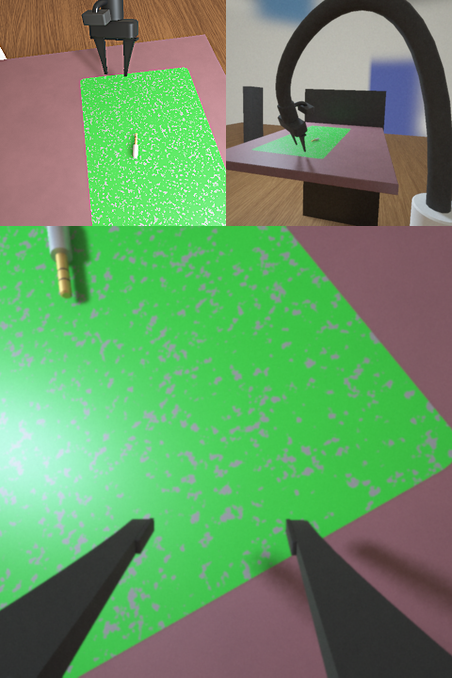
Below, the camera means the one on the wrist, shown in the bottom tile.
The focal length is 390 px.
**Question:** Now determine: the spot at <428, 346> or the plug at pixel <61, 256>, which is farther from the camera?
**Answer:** The plug at pixel <61, 256>, by depth.

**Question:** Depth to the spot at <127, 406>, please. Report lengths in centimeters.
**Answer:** 19.9 centimeters or so.

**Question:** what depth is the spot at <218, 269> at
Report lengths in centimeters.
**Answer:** Somewhere near 20.5 centimeters.

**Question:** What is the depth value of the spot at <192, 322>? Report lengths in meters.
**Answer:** Approximately 0.201 meters.

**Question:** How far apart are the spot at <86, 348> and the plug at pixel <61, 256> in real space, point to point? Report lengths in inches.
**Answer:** They're about 2.4 inches apart.

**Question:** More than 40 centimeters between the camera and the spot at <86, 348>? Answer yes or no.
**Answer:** no

